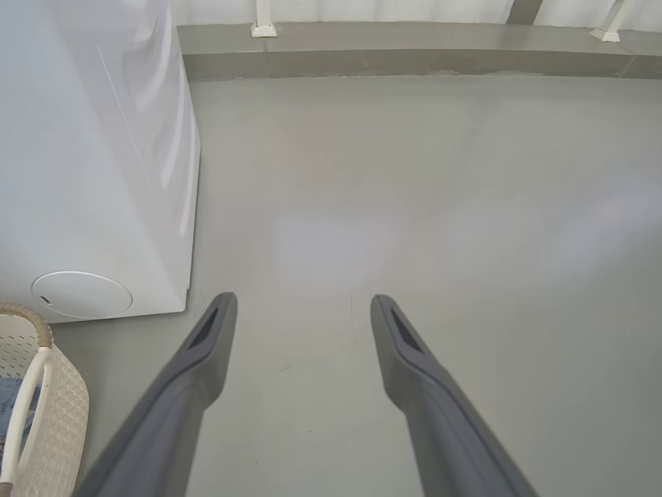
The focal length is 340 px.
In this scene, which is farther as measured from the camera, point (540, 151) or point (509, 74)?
point (509, 74)

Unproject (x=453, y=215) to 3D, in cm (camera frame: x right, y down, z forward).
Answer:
(21.0, -5.8, 62.2)

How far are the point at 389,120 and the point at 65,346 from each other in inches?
29.74

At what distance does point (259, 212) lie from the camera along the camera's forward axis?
22.92 inches

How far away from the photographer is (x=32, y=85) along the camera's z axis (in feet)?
0.620

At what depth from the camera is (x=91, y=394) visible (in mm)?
371

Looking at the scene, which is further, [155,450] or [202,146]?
[202,146]

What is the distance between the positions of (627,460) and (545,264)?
10.74 inches

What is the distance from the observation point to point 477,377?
0.444 m

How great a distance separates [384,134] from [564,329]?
0.490m

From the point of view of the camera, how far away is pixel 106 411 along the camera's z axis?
36.2 cm

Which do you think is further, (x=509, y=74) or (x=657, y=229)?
(x=509, y=74)

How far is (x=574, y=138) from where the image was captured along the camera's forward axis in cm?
81.8

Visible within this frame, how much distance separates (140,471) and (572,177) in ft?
2.823

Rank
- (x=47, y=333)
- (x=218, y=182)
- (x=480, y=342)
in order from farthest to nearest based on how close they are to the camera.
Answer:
1. (x=218, y=182)
2. (x=480, y=342)
3. (x=47, y=333)

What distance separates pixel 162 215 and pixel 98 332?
0.654 feet

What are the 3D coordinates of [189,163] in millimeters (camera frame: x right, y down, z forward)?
(-230, -138, 532)

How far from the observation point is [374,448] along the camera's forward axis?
379 mm

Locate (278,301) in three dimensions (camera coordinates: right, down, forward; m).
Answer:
(-0.074, 0.075, 0.478)

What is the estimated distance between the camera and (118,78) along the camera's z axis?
0.841ft

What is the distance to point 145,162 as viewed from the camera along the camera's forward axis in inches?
12.35

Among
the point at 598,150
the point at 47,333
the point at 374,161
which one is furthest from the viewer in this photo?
the point at 598,150

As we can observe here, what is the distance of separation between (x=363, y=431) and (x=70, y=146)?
39.3 centimetres
